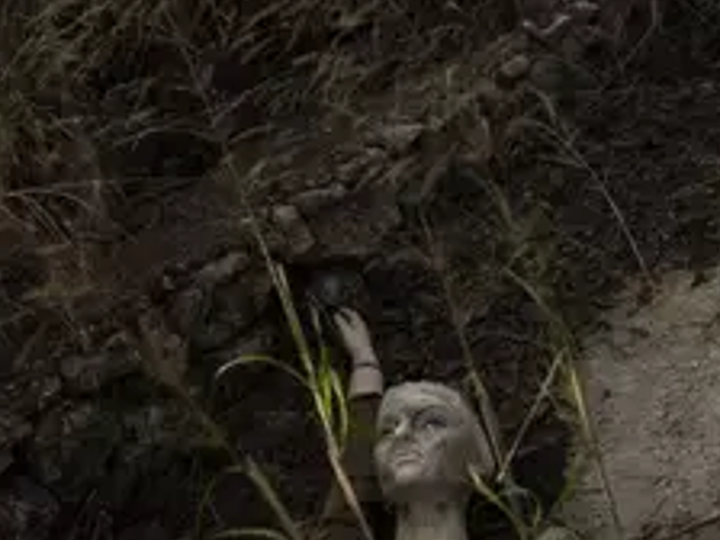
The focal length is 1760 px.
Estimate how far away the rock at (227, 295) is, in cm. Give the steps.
Endpoints: (179, 329), (268, 270)
Physical span ≈ 19.5 cm
Span in pixels = √((268 − 179)² + (329 − 270)²) = 107 px
Distance from the camera = focal length × physical span / span in pixels = 1760 × 19.5 / 107 = 320.7 cm
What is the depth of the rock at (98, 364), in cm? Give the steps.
Endpoints: (62, 382), (135, 353)
Physical span ≈ 13.6 cm
Span in pixels = √((135 − 62)² + (382 − 353)²) = 79 px
Distance from the camera = focal length × physical span / span in pixels = 1760 × 13.6 / 79 = 303.0 cm
